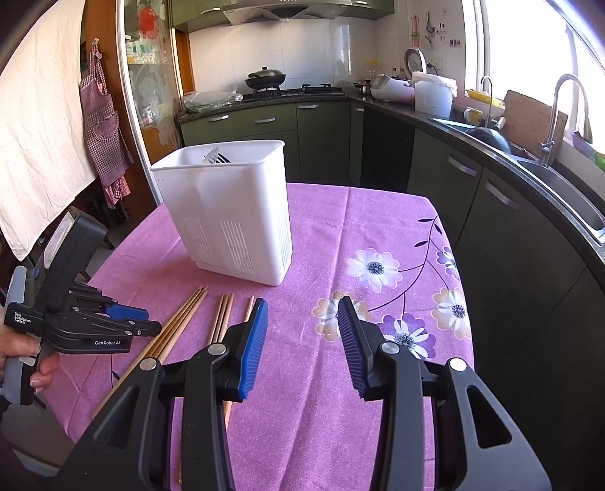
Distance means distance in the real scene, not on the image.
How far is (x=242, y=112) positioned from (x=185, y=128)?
45.3 cm

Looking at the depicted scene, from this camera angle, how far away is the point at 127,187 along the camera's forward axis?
3.652ft

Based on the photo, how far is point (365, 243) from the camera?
0.325 m

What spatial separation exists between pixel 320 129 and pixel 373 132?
1.682 feet

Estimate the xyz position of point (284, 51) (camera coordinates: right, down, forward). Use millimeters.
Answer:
(-138, -1764, 1512)

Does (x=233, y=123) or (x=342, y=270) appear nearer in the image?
(x=342, y=270)

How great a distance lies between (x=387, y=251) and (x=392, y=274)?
0.043 m

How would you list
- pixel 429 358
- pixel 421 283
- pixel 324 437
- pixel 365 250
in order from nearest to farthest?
pixel 324 437, pixel 429 358, pixel 421 283, pixel 365 250

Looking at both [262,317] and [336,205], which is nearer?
[262,317]

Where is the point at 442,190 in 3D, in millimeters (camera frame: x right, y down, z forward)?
(506, -209, 701)

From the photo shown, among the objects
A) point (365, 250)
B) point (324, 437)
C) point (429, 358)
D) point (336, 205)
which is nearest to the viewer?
point (324, 437)

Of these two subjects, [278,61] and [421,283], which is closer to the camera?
[421,283]

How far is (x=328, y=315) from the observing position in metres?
0.245

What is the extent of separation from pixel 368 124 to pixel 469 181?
881 millimetres

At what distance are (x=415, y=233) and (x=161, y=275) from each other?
0.397m

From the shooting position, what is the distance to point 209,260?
281mm

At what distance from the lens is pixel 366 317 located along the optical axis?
0.779 feet

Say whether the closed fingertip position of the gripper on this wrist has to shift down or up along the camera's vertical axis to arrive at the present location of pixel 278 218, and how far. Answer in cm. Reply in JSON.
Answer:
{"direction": "up", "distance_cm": 6.7}

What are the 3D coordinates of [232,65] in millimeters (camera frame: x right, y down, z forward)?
(-608, -1643, 1535)

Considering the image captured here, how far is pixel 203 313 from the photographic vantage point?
9.96 inches

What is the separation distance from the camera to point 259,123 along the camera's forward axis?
1.494 metres

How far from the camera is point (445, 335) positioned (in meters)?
0.206

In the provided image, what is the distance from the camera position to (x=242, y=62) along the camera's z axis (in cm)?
153.5

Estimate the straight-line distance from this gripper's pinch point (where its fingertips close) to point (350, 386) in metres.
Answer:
0.113

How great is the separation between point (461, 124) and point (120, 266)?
1.271m

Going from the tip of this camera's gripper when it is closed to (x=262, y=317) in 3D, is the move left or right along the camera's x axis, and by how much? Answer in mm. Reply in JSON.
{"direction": "left", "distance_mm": 19}

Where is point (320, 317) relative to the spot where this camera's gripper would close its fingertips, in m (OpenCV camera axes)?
(0.020, 0.037, 0.113)
